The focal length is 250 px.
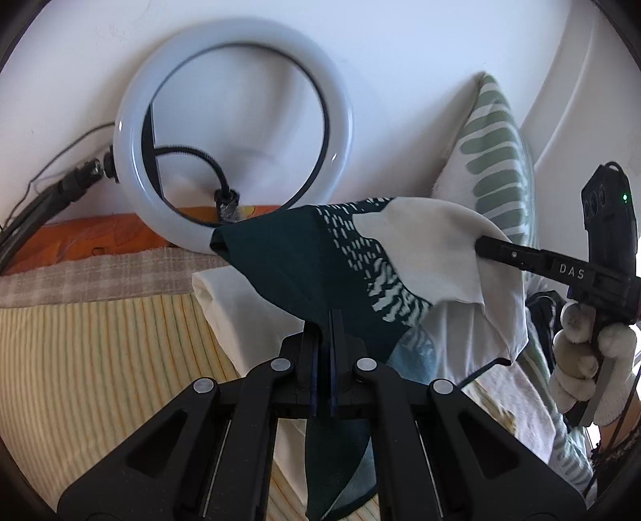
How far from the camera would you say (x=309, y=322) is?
0.101 m

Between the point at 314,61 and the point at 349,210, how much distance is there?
0.168 meters

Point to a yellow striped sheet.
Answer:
[100,360]

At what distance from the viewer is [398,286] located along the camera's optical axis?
14.4 cm

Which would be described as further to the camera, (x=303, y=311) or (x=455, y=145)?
(x=455, y=145)

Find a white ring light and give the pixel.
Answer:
[232,156]

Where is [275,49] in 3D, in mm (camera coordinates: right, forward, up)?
(-44, 179, 199)

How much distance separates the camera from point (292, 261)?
13.0cm

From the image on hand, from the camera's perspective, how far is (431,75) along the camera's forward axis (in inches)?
12.11

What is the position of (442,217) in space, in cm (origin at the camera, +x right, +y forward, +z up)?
(9.6, 17.7, 2.8)

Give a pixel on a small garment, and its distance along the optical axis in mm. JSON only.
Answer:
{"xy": [344, 256], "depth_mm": 140}

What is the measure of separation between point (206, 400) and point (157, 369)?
0.128 metres

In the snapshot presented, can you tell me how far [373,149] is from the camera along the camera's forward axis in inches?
15.11

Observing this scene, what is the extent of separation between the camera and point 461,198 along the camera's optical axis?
0.429 m

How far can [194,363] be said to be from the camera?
156 mm

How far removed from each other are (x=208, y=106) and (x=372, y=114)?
0.786 ft

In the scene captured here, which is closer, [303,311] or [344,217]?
[303,311]

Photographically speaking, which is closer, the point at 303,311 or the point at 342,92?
the point at 303,311

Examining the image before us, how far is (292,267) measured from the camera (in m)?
0.128
